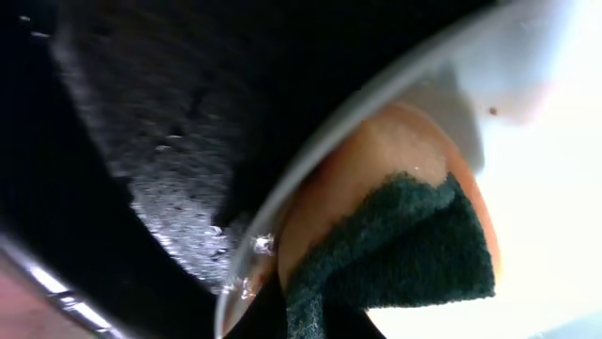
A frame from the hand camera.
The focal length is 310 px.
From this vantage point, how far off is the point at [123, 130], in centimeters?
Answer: I'd say 6.4 cm.
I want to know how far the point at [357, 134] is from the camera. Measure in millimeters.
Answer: The camera is 72 mm from the point at [357, 134].
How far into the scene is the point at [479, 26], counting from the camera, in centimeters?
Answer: It's about 6.6 cm away.
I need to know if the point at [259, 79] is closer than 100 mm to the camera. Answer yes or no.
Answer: yes
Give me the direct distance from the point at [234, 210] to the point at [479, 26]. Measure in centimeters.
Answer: They're about 7.2 cm apart.
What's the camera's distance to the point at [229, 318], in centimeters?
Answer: Depth: 10.5 cm.
